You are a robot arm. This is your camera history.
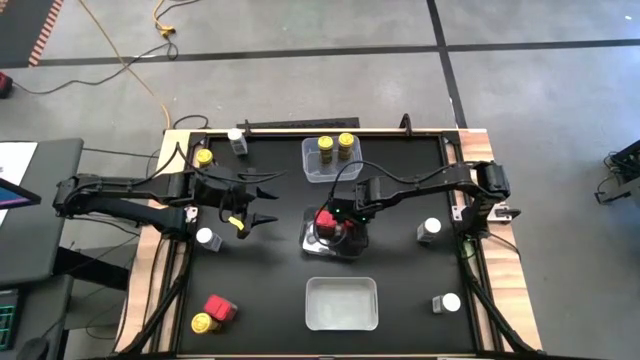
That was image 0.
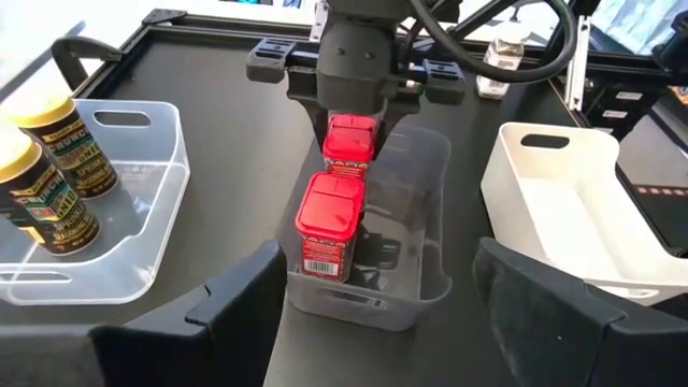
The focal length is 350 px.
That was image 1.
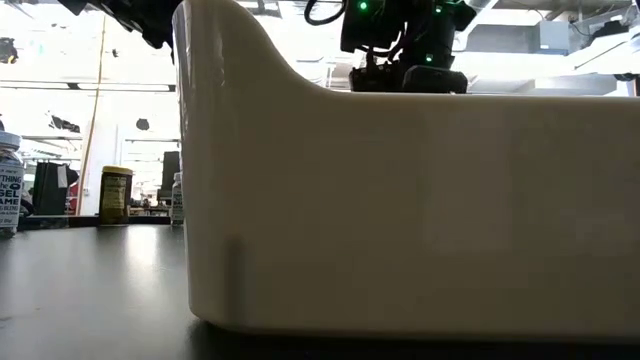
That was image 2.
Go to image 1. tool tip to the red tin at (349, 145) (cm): 21.5
